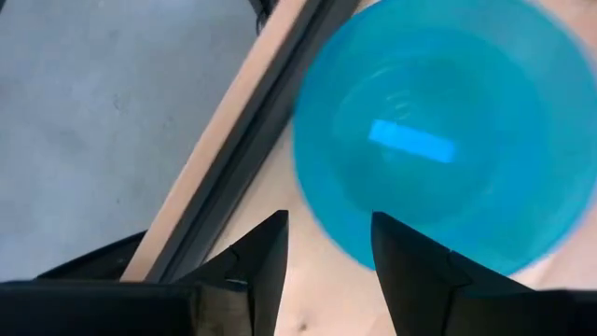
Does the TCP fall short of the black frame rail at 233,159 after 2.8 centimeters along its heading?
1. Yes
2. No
1.
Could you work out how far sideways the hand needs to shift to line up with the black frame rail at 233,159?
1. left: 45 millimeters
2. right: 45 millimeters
1.
